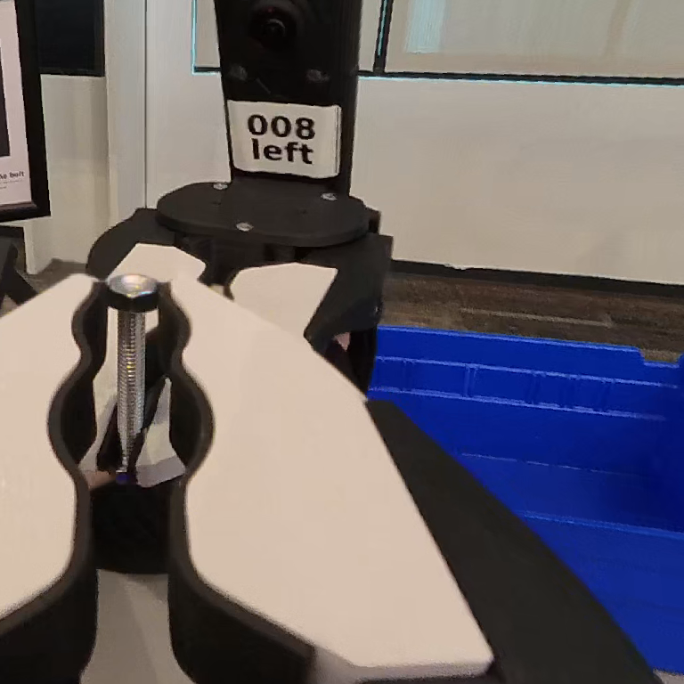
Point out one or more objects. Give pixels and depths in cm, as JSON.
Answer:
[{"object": "hanging bolt", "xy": [128, 381], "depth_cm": 14.1}, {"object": "blue bin", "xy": [626, 558], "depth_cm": 41.7}]

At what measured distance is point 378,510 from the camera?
84 mm

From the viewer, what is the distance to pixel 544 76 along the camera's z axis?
9.395ft

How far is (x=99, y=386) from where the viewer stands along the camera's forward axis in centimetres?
15.5

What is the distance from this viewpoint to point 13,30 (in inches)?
32.19
